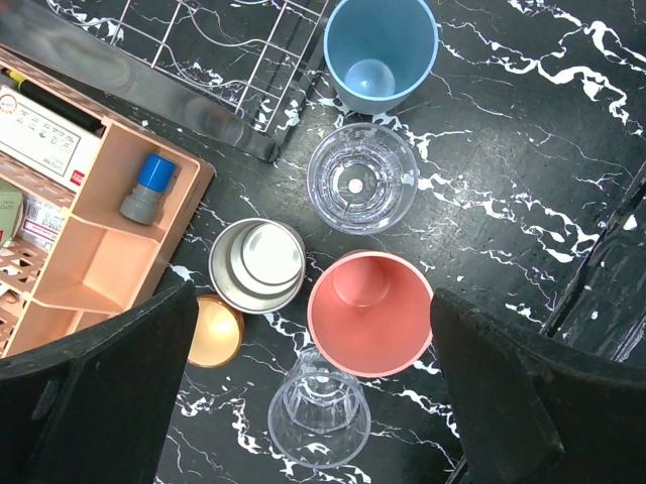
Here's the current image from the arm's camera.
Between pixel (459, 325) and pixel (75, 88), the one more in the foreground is pixel (459, 325).
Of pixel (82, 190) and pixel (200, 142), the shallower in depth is pixel (82, 190).
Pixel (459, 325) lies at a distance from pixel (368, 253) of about 14.8 cm.
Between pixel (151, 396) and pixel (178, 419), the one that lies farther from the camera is pixel (178, 419).
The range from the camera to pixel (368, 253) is 26.3 cm.
